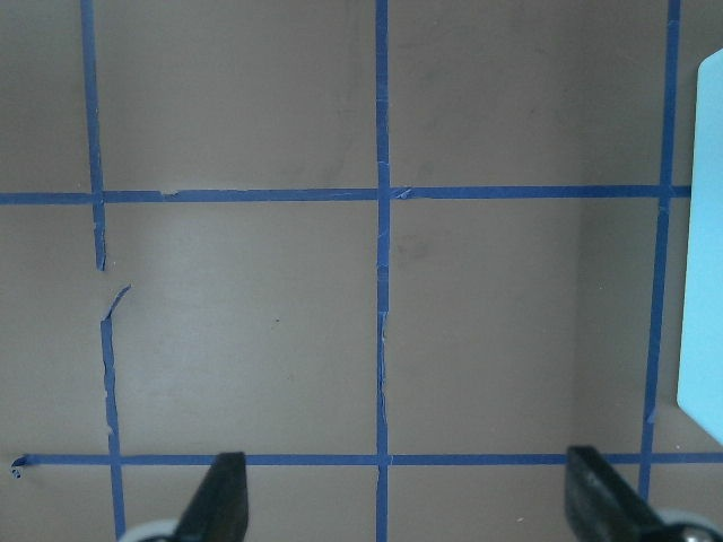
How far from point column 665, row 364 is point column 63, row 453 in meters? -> About 0.552 m
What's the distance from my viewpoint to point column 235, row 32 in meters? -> About 0.428 m
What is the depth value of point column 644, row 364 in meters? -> About 0.461 m
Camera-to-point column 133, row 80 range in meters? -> About 0.434 m
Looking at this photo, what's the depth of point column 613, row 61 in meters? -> About 0.427 m
